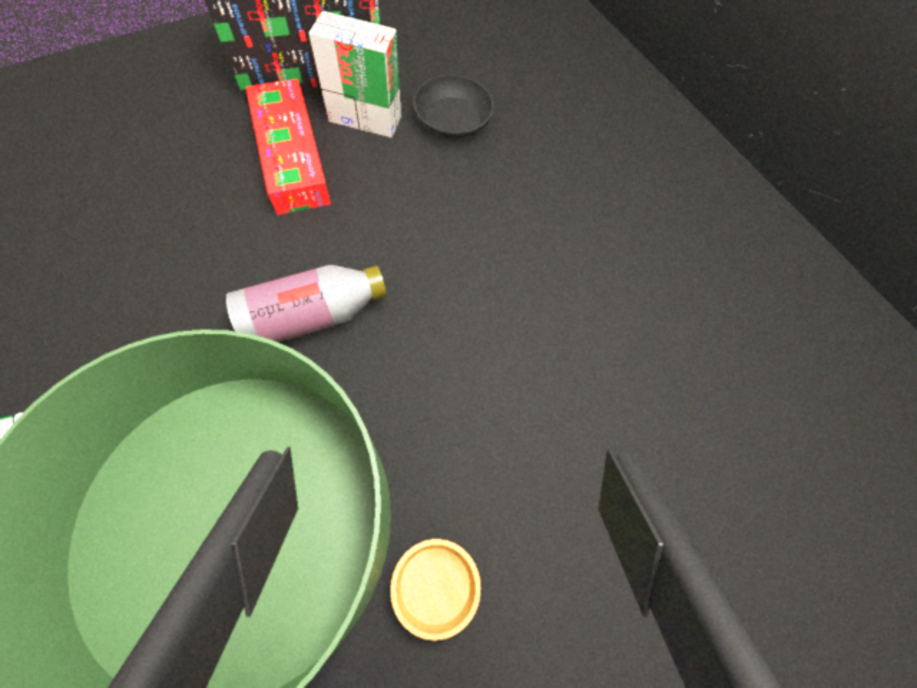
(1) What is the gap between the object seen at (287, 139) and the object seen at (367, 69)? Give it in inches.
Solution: 0.9
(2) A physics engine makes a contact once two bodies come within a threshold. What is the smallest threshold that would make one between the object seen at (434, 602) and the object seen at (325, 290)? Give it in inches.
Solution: 7.9
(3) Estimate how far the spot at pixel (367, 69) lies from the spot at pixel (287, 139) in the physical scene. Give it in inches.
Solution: 4.3
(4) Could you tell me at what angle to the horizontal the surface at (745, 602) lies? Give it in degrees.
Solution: 0
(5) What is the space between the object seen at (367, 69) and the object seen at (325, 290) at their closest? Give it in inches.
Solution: 7.6
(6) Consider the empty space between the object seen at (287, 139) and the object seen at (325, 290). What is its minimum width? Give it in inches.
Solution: 3.9
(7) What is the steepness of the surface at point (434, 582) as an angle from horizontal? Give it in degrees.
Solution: 0
